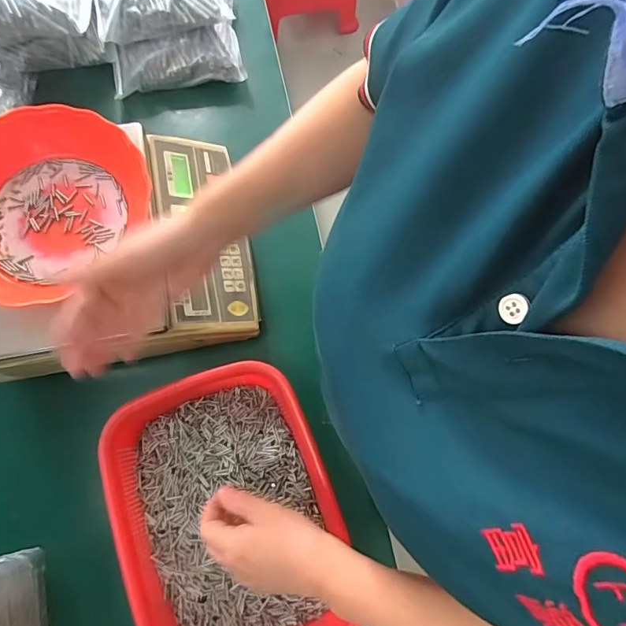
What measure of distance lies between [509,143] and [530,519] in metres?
0.134

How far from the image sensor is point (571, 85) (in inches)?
5.95

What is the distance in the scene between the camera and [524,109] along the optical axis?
0.162 meters

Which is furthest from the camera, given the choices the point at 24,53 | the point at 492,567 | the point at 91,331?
the point at 24,53

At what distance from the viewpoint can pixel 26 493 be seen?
0.488 meters

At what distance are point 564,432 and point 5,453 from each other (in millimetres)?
558

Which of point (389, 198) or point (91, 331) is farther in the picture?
point (91, 331)

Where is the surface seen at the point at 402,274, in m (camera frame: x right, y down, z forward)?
(0.038, -0.017, 0.194)

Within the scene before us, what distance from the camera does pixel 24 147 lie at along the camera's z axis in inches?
17.31

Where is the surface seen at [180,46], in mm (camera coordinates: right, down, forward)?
(-187, -373, 598)

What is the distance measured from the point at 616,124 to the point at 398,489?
153 mm

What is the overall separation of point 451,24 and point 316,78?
1.457 m

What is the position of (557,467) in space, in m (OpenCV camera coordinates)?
(0.080, 0.051, 0.153)

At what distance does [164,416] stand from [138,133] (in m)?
0.325

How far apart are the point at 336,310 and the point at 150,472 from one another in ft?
1.169

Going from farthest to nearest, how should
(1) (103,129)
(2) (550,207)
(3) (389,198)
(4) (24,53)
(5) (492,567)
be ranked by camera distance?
1. (4) (24,53)
2. (1) (103,129)
3. (3) (389,198)
4. (5) (492,567)
5. (2) (550,207)

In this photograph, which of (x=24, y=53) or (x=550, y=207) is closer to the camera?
(x=550, y=207)

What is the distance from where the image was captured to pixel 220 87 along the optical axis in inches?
24.42

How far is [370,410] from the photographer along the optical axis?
0.210 m

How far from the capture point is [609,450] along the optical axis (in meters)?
0.141

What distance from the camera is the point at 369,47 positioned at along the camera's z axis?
0.320m

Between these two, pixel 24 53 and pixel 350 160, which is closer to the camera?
pixel 350 160

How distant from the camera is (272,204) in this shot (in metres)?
0.354
